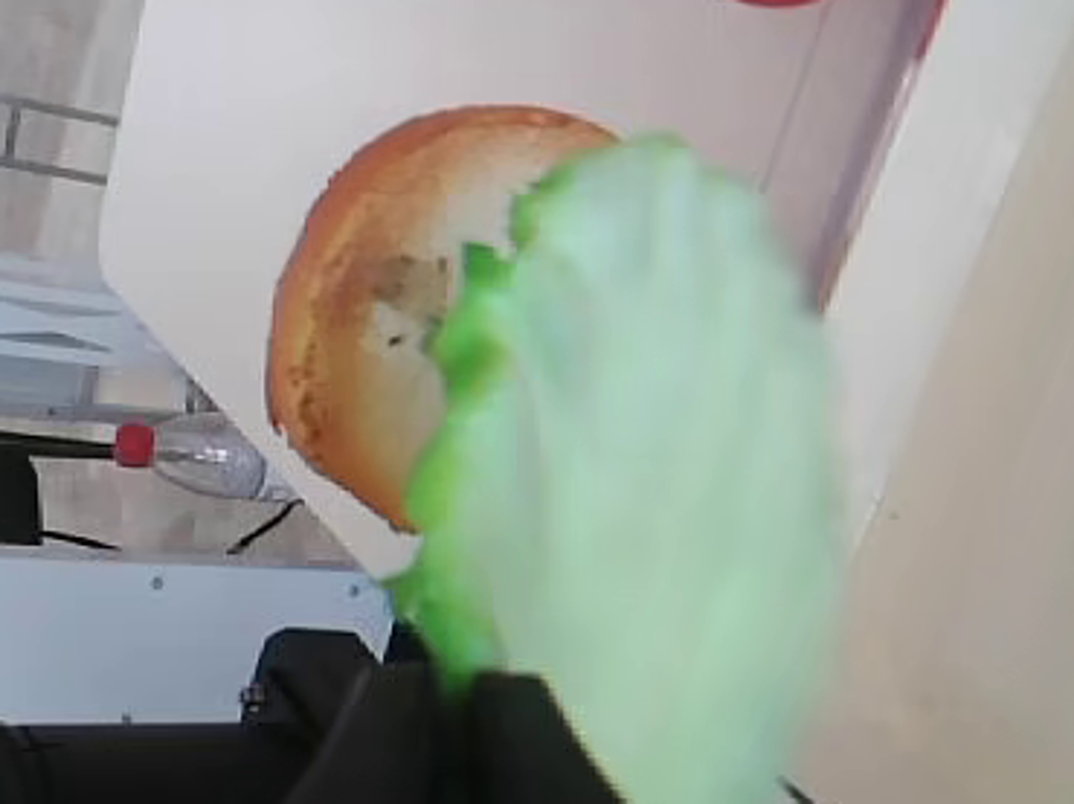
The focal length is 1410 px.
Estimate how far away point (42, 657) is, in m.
0.910
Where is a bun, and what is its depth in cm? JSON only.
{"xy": [372, 271], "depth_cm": 27.8}
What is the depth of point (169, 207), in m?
0.604
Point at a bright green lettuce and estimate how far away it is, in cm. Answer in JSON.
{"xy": [625, 477], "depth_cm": 15.8}
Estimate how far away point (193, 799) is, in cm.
40.5
